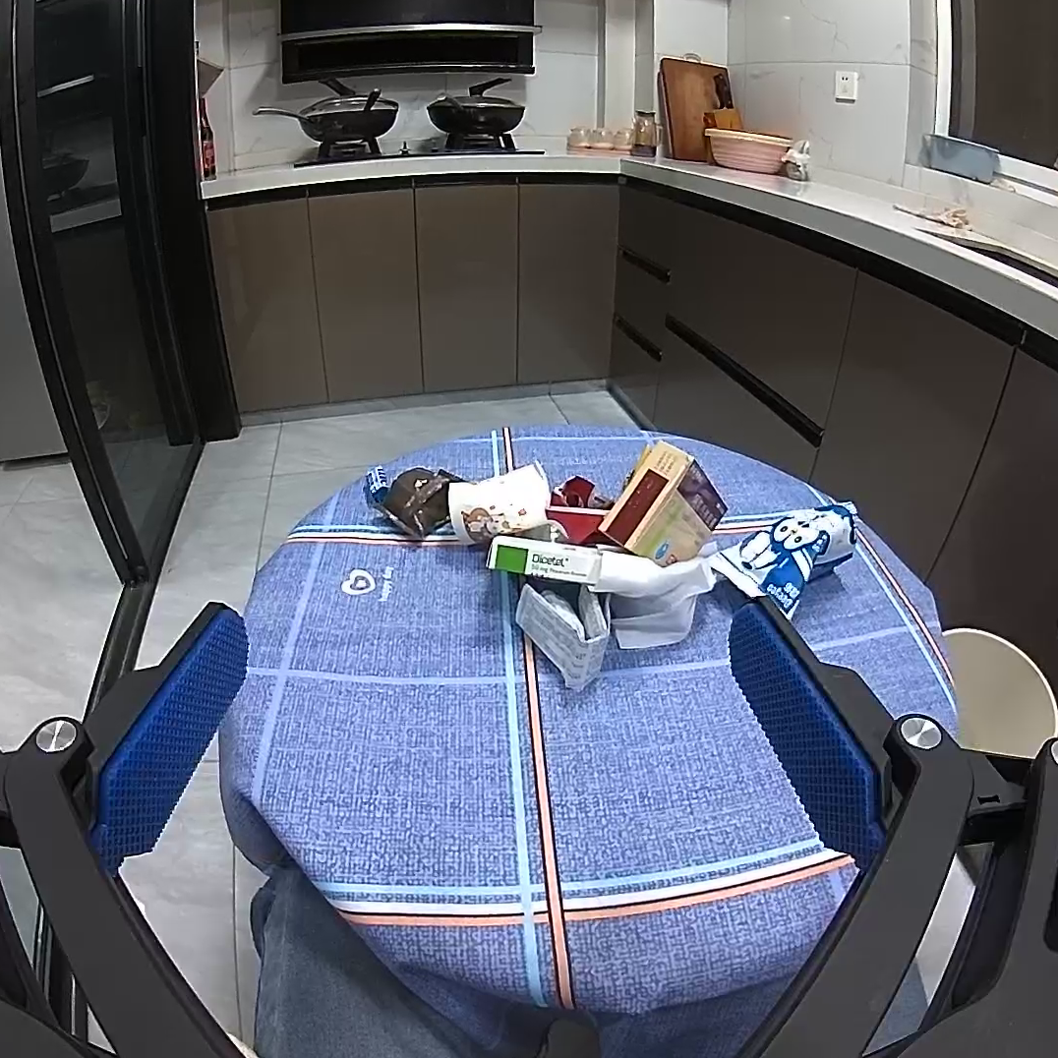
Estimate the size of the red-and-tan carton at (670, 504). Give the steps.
Real size ≈ 7.3 cm
Edges: (640, 556), (696, 461)
Size in pixels = √((696 − 640)² + (556 − 461)²) = 110 px
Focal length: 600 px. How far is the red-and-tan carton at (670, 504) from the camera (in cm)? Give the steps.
Distance from the camera = focal length × real size ÷ size in pixels = 600 × 7.3 ÷ 110 = 39.8 cm
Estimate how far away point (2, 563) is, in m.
1.214
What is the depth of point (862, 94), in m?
1.248
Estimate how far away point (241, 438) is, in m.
1.808
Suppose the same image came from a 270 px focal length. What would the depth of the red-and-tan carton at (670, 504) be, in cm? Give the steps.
Distance from the camera = focal length × real size ÷ size in pixels = 270 × 7.3 ÷ 110 = 17.9 cm
